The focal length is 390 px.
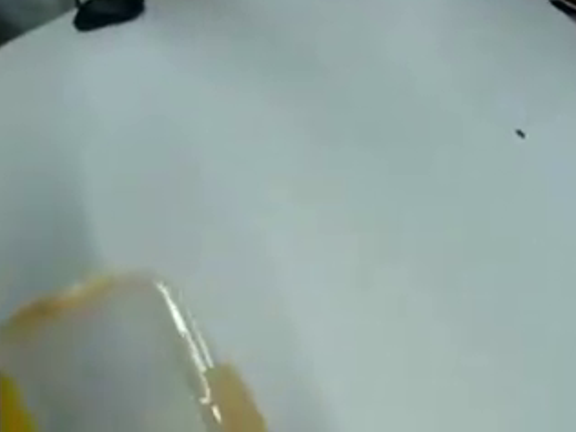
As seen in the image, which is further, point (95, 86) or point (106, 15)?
point (106, 15)

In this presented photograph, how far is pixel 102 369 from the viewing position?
194 mm

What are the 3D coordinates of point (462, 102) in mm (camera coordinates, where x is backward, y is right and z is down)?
(-350, 174, -120)

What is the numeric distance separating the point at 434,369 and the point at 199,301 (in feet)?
0.484

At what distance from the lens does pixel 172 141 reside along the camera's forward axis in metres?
0.296

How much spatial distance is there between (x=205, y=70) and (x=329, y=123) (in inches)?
5.30

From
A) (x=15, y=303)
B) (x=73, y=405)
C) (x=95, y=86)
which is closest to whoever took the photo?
(x=73, y=405)

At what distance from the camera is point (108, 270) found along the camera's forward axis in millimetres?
231

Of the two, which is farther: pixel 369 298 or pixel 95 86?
pixel 95 86

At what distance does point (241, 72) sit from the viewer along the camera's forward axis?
1.153ft

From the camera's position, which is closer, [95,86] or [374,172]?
[374,172]

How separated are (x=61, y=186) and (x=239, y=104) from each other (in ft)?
0.531

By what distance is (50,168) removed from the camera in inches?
11.11

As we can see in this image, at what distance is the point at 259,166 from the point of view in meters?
0.283

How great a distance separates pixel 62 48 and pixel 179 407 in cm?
45.4

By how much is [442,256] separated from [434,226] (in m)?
0.023

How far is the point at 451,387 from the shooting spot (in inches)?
7.84

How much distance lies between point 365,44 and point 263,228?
0.878 feet

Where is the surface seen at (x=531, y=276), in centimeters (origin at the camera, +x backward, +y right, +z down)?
(-24.6, 18.3, 3.3)

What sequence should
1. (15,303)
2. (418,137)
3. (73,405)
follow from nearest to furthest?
(73,405)
(15,303)
(418,137)

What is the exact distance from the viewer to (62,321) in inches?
8.23

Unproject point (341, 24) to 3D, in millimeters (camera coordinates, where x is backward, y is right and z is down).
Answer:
(-420, 69, -231)

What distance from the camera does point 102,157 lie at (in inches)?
11.30
